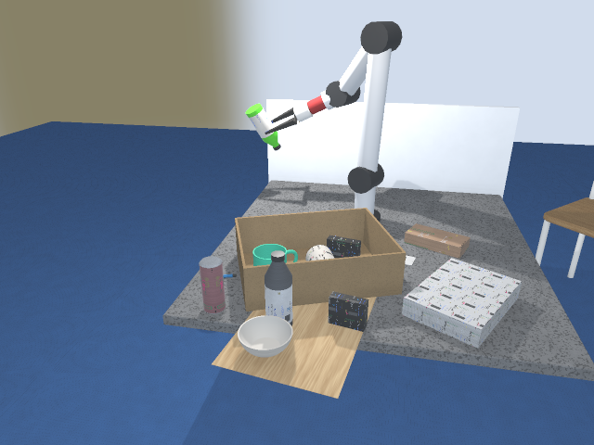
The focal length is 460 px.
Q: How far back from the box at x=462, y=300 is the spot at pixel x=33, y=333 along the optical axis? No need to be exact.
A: I'd say 1015 mm.
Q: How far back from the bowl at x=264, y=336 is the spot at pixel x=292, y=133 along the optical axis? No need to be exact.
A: I'd say 890 mm.
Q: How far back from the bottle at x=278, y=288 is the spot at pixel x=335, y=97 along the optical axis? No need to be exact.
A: I'd say 585 mm.
